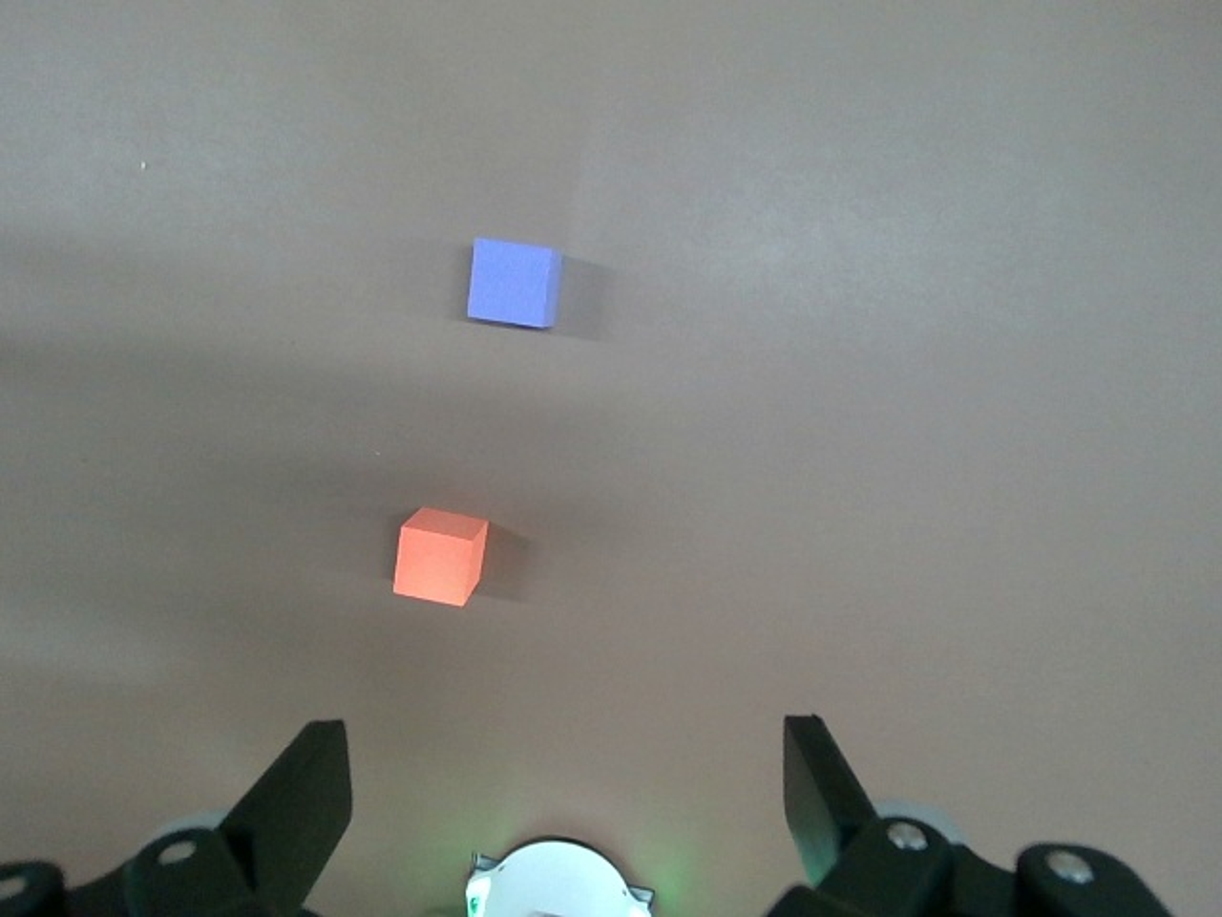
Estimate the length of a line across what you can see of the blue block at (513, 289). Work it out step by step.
Real size ≈ 6.2 cm
Opposite edges: (509, 324), (520, 243)
Size in pixels = √((520 − 509)² + (324 − 243)²) = 82 px
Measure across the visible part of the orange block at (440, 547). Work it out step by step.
Real size ≈ 7.8 cm
Opposite edges: (430, 600), (448, 512)
Size in pixels = √((448 − 430)² + (600 − 512)²) = 90 px
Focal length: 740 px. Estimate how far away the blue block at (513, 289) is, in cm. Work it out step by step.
Depth = focal length × real size ÷ size in pixels = 740 × 6.2 ÷ 82 = 56.0 cm
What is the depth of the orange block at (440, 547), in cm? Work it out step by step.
Depth = focal length × real size ÷ size in pixels = 740 × 7.8 ÷ 90 = 64.1 cm
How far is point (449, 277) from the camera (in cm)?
62.7
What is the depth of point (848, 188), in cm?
58.7
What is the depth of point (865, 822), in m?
0.114
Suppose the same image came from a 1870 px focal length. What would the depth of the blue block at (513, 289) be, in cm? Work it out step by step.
Depth = focal length × real size ÷ size in pixels = 1870 × 6.2 ÷ 82 = 141.4 cm
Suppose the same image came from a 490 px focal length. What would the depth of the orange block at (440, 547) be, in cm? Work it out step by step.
Depth = focal length × real size ÷ size in pixels = 490 × 7.8 ÷ 90 = 42.5 cm
